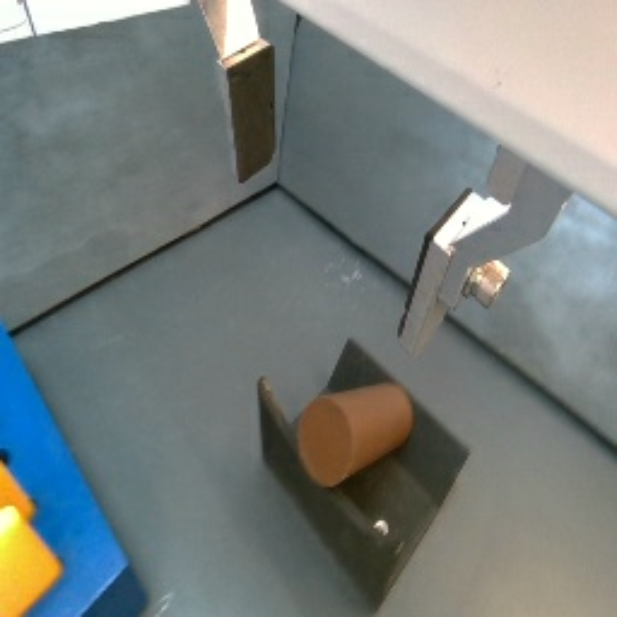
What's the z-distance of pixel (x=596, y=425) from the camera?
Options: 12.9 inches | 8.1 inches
12.9 inches
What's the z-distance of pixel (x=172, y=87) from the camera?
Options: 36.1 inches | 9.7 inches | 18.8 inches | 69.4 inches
18.8 inches
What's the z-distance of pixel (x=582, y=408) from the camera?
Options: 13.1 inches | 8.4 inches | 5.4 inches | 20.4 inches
13.1 inches
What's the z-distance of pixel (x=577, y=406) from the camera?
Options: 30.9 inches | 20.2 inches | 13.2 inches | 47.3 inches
13.2 inches
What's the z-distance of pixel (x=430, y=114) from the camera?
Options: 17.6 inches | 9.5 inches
17.6 inches
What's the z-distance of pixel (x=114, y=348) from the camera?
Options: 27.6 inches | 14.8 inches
14.8 inches
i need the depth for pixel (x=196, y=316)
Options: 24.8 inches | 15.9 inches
15.9 inches
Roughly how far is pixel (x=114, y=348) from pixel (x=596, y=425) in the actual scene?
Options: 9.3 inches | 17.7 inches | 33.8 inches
17.7 inches
